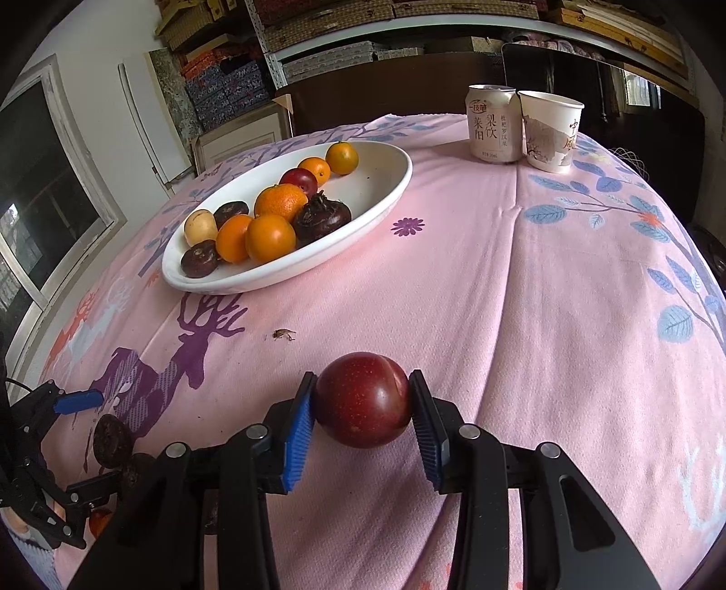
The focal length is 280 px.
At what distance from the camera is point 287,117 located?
3.105 ft

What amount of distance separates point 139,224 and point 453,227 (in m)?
1.485

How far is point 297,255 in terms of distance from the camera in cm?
15.5

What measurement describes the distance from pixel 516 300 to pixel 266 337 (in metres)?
0.151

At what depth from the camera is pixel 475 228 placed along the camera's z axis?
189 millimetres

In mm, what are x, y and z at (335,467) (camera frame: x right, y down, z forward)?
(-13, 70, 110)

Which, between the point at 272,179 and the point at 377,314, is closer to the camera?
the point at 377,314

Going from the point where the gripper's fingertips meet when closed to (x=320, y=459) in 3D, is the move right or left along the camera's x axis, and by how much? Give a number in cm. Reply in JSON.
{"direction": "left", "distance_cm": 2.1}

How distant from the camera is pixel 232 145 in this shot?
1.083 m

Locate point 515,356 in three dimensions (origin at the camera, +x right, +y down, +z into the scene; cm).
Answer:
(7.3, 2.3, 12.1)

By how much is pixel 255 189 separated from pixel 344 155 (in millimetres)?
127

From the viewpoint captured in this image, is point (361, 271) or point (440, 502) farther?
point (361, 271)

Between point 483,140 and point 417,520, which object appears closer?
point 417,520

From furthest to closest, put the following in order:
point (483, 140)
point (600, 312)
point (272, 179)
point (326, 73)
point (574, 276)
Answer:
point (326, 73), point (272, 179), point (483, 140), point (574, 276), point (600, 312)

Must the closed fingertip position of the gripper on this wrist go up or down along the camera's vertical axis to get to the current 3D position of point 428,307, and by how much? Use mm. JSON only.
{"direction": "up", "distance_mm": 38}

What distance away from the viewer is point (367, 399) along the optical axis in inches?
3.59

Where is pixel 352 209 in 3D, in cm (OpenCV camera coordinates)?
(-1.1, -8.8, 23.5)

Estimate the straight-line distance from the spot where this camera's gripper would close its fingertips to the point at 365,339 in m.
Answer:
0.030

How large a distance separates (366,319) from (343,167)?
20.0 cm

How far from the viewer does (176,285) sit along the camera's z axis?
17.4cm

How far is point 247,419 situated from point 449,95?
1.114 m

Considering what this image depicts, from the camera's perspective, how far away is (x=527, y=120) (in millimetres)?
204

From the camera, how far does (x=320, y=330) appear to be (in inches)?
6.42

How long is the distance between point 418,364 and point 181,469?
0.363 feet

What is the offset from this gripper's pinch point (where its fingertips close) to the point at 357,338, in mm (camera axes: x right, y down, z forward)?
(-5, -21, 24)

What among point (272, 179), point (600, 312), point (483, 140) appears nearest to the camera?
point (600, 312)

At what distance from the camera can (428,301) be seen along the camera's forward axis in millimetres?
158
